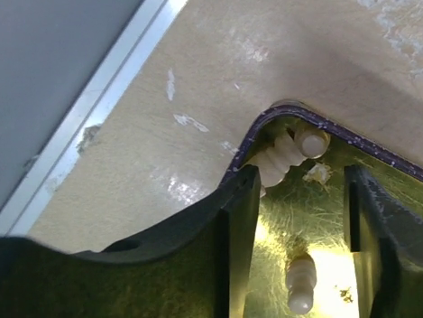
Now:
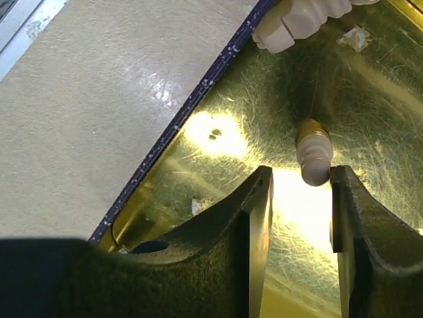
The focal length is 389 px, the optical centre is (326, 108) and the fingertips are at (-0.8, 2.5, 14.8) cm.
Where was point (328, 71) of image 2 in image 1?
[301, 204]
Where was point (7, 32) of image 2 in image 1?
[31, 187]
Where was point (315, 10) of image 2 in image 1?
[276, 165]
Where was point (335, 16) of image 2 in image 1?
[296, 164]
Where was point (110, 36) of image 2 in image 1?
[113, 184]
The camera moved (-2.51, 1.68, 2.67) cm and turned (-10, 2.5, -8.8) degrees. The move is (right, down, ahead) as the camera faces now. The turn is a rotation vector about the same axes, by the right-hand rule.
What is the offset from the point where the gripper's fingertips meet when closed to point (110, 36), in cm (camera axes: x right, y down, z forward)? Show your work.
Same point in image 1: (113, 184)
Lens distortion: small
Corrected for the turn = (113, 184) rotated by (10, -2.5, 8.8) degrees = (89, 81)
Disparity in y = 81 − 36 = 45 px
Pixels from centre = 81 − 108 = -27 px
Depth = (focal length × move down − pixels from centre × move ahead) / disparity = (389 × 1.68 − (-27) × 2.67) / 45 = (653.52 − (-72.09)) / 45 = 725.61 / 45 = 16.1 cm
Right of the camera = (x − centre x) × depth / focal length = (110 − 326) × 16.1 / 389 = -8.9 cm
Down from the camera = (y − centre y) × depth / focal length = (36 − 108) × 16.1 / 389 = -3.0 cm
Offset = (right, down, depth) − fingertips = (-8.9, -3.0, 16.1) − (-0.8, 2.5, 14.8) = (-8.1, -5.5, 1.3) cm
Would the fingertips close on that exact spot? no
